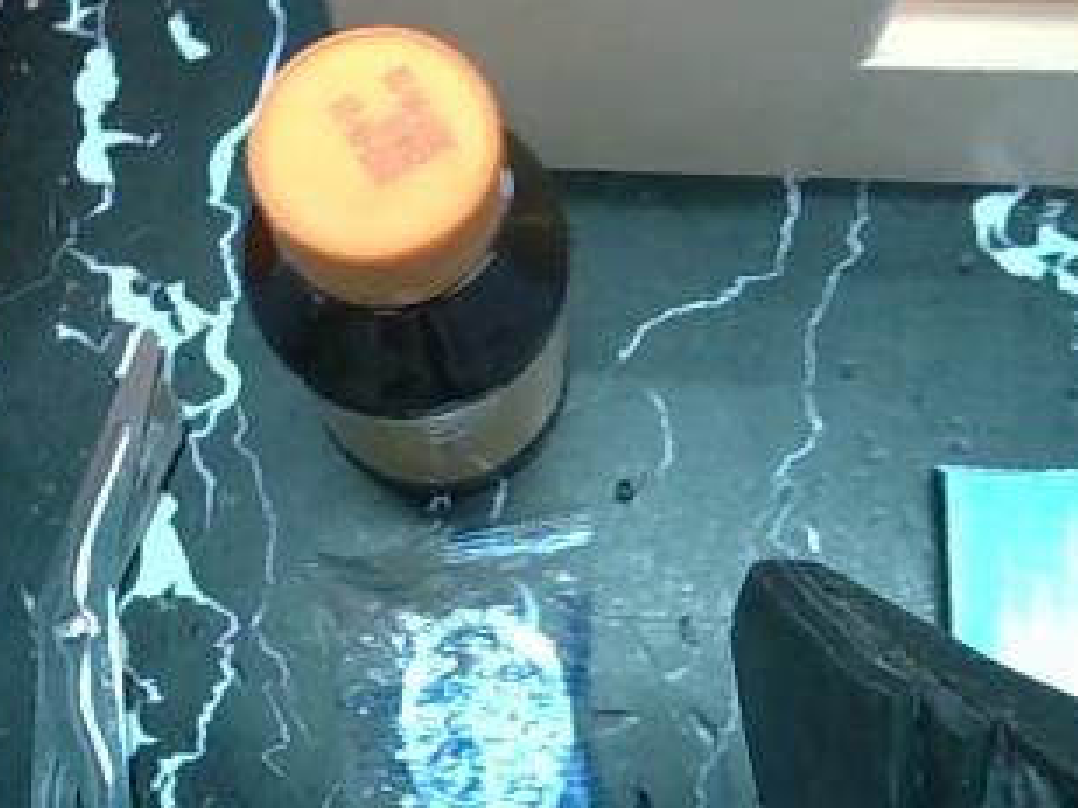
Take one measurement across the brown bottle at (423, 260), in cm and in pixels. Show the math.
Physical size ≈ 4.2 cm
Endpoints: (246, 260), (568, 260)
Size in the image = 568 - 246 = 322 px
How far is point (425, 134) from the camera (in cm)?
15.3
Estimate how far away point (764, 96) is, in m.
0.22
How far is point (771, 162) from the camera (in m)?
0.24
